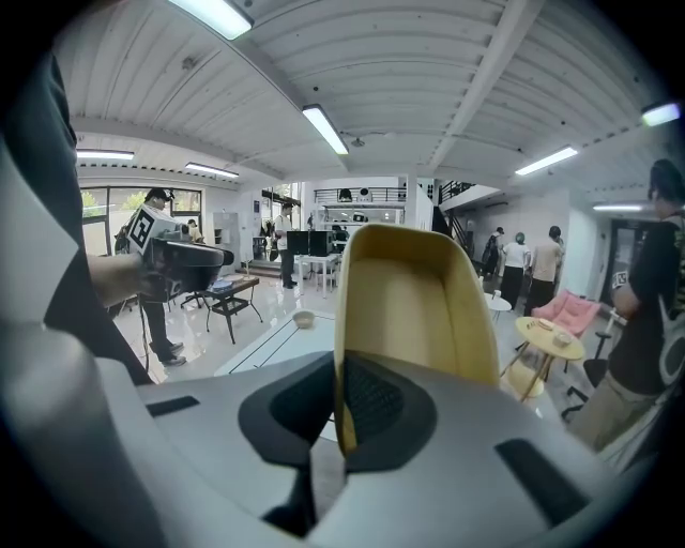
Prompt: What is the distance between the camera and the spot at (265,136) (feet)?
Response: around 7.0ft

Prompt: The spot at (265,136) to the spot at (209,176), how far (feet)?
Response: around 9.6ft

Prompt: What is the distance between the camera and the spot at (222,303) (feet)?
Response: around 5.0ft

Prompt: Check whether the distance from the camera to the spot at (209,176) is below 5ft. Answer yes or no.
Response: no

